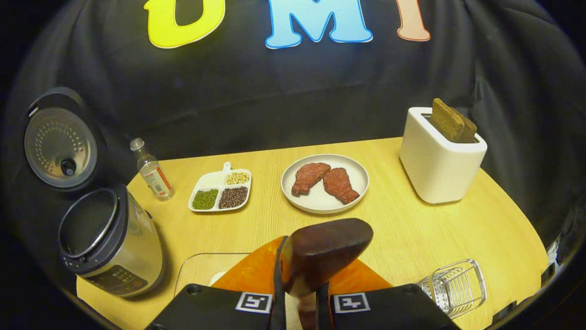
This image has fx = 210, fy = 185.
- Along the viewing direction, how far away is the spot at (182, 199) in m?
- 0.499 metres.
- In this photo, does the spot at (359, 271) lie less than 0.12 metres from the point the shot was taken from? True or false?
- True.
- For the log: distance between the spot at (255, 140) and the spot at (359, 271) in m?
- 0.672 metres.
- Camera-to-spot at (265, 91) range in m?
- 0.621 metres.
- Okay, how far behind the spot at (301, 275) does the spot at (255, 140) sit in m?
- 0.648 metres.
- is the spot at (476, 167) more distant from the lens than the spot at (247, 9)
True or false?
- False.
